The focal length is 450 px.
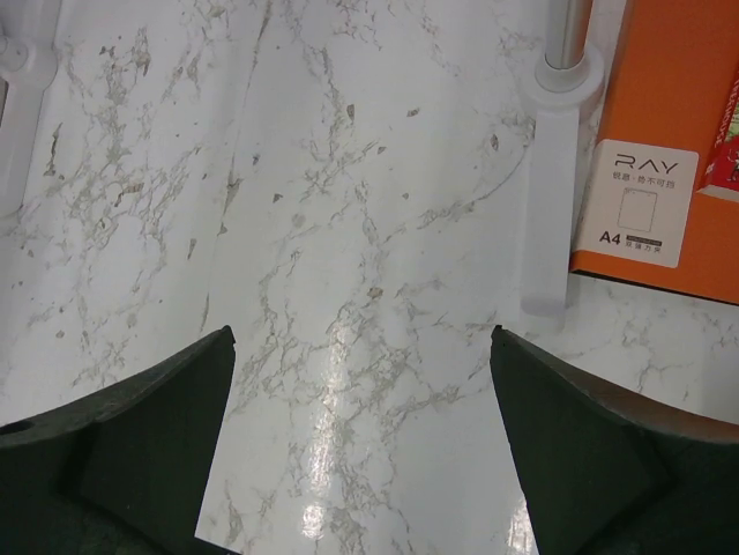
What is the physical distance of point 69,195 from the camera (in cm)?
48.6

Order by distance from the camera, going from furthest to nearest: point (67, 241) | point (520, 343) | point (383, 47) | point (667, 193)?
point (67, 241)
point (383, 47)
point (667, 193)
point (520, 343)

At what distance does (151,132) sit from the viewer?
0.464 meters

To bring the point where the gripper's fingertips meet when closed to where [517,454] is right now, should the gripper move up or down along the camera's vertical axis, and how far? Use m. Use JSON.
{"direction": "down", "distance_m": 0.028}

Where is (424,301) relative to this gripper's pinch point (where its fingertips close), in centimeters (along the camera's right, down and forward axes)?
(4.6, -0.3, 20.3)

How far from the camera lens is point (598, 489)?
0.081 metres

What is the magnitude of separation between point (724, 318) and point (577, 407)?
0.914ft

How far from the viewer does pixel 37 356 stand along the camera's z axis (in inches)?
18.28

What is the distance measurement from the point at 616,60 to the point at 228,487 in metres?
0.452

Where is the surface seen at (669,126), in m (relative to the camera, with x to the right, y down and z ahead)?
(0.203, -0.102, 0.301)

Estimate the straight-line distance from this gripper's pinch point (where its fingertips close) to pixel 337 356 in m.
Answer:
0.223

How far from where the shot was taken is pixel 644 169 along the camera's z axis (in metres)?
0.301

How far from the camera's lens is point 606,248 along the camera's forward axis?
11.83 inches

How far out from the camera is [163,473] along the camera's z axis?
0.322ft

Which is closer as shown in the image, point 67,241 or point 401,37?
point 401,37

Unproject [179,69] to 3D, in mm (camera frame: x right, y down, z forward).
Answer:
(-196, -217, 466)

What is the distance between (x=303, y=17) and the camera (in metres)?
0.429

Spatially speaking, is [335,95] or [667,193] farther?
[335,95]

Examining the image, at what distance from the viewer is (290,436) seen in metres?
0.368

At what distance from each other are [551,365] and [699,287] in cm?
24.5

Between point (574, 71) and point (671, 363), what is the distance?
8.12 inches

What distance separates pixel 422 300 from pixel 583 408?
0.267 m

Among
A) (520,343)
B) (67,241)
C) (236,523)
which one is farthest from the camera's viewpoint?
(67,241)

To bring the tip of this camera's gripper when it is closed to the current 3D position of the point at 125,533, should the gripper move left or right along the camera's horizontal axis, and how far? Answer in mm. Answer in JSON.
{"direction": "left", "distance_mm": 43}

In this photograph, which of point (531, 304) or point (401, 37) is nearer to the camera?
point (531, 304)

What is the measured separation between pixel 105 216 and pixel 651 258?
492 millimetres

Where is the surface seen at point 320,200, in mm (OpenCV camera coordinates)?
(-41, -67, 393)
